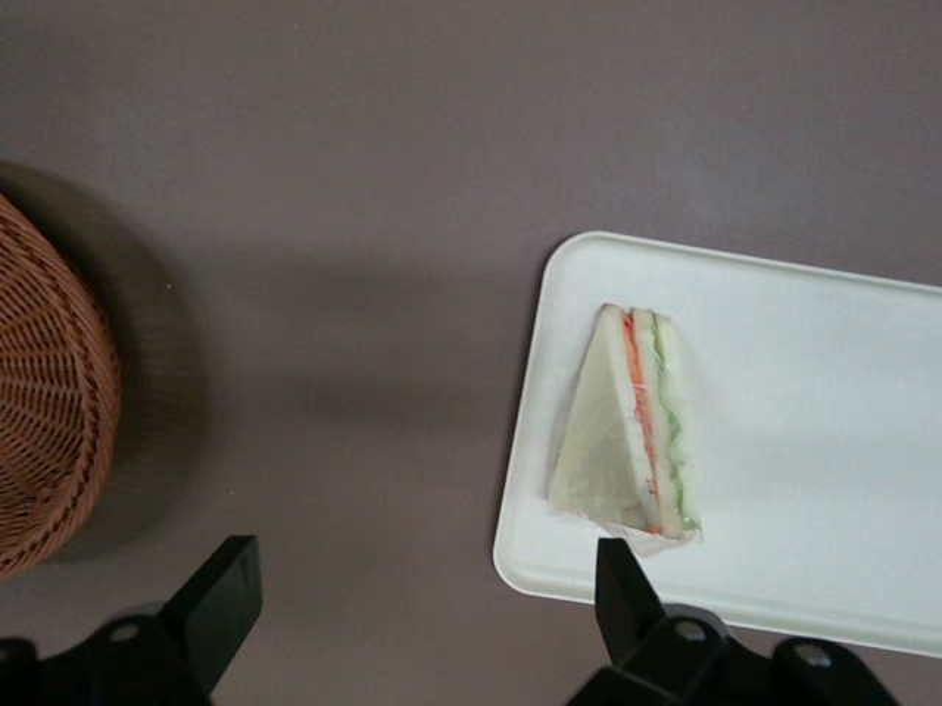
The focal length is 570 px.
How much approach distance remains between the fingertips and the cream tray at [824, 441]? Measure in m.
0.231
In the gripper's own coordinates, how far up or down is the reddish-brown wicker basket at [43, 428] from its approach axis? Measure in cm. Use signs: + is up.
-3.5
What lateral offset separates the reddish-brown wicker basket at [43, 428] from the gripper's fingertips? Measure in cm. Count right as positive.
-29.2
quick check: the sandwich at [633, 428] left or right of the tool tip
right
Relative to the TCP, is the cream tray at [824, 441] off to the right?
yes
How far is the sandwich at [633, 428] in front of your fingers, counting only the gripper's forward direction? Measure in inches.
6.9
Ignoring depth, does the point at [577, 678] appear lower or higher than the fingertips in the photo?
lower
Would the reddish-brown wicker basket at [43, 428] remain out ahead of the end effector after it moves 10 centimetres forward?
yes
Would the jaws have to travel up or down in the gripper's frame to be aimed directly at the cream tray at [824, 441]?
down
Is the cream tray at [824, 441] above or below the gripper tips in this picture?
above
